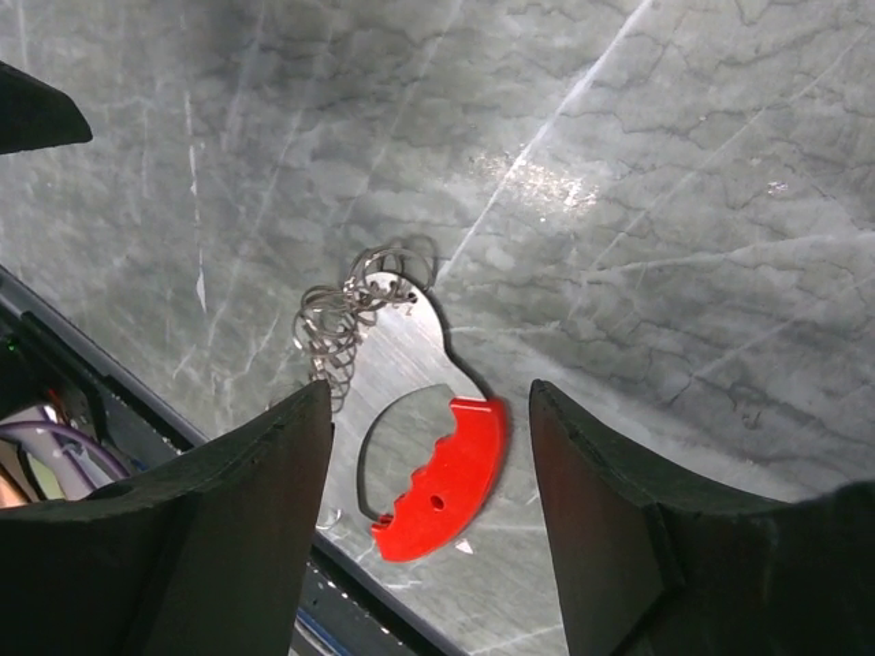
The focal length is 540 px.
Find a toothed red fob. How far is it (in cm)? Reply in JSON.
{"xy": [440, 476], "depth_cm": 21.0}
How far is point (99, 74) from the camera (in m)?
0.249
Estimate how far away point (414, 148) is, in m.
0.166
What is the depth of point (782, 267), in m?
0.122
